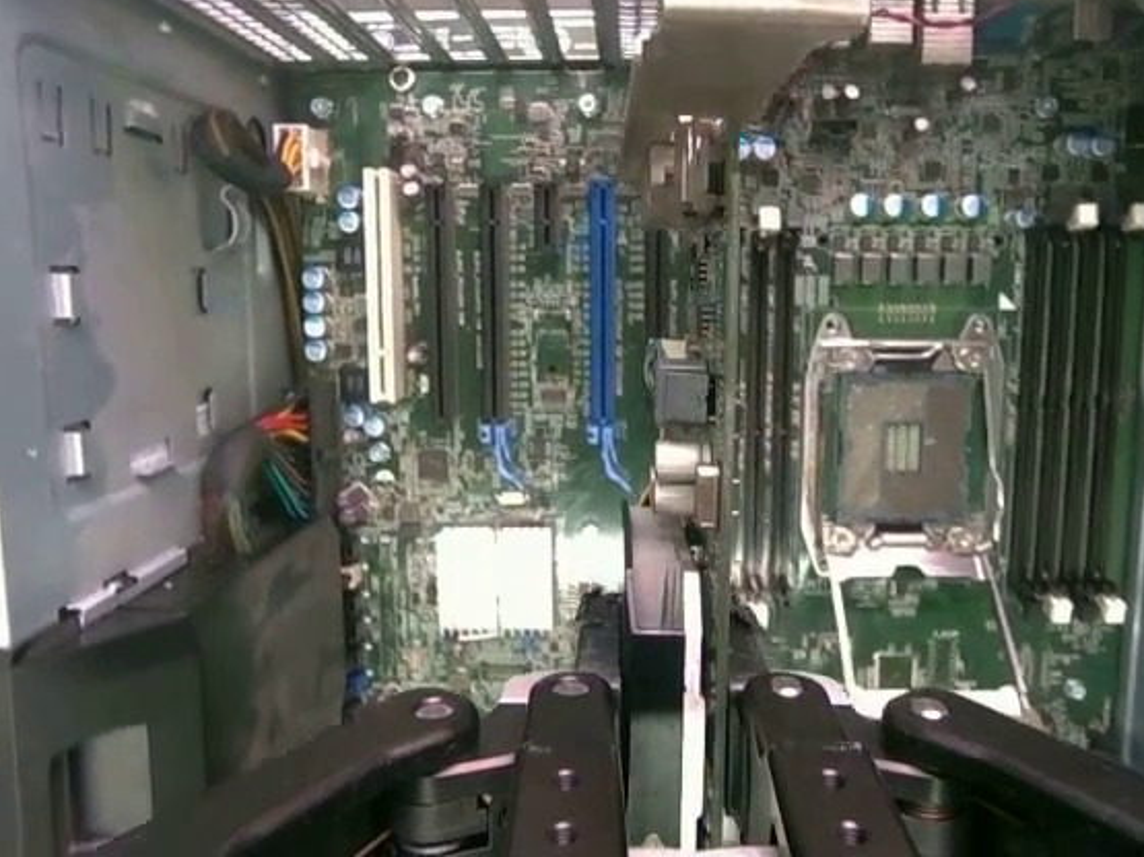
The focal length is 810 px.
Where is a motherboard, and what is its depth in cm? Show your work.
Location: (938, 223)
Endpoints: (305, 335), (1132, 385)
Span in the image = √((1132 − 305)² + (385 − 335)²) = 829 px
Actual span ≈ 31.6 cm
Distance from the camera = focal length × actual span ÷ span in the image = 810 × 31.6 ÷ 829 = 30.9 cm
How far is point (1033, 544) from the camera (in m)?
0.315
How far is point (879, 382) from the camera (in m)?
0.309
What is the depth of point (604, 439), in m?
0.304
